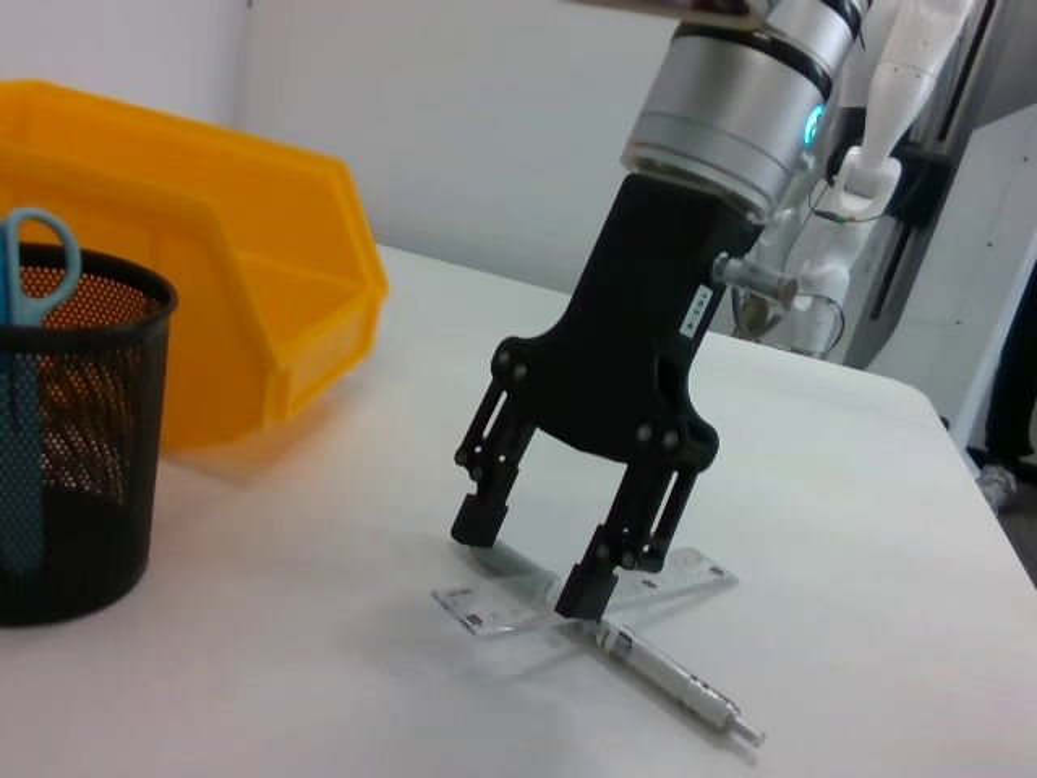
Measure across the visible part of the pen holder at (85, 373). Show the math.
True span ≈ 12.5 cm
Opposite edges: (88, 252), (88, 611)
Apparent span = 611 - 252 = 359 px
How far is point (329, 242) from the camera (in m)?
0.524
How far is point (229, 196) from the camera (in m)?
0.530
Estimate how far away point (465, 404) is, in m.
0.567
